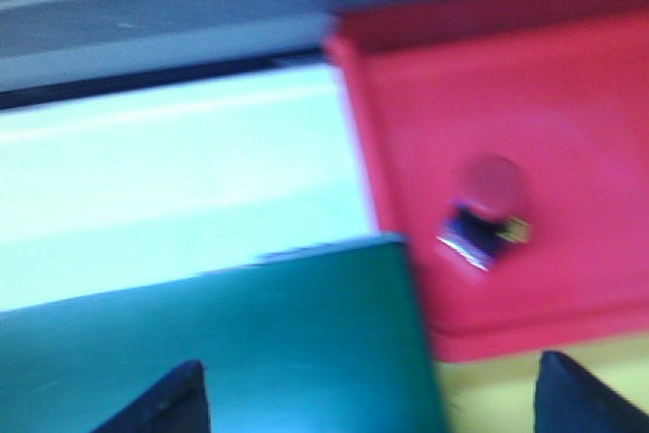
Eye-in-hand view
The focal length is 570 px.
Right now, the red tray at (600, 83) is 372 mm from the gripper tips.
